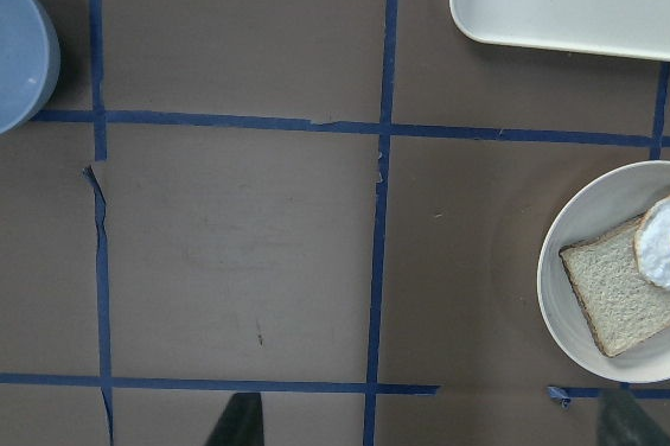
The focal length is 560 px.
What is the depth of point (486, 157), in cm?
47.8
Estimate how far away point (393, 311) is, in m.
0.51
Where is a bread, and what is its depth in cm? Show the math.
Position in the image: (625, 310)
Edges: (614, 228), (667, 326)
Size in pixels = sqrt((667 - 614)^2 + (326 - 228)^2) = 111 px
Actual size ≈ 10.2 cm
Distance from the camera = focal length * actual size / size in pixels = 560 * 10.2 / 111 = 51.5 cm
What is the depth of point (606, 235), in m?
0.48
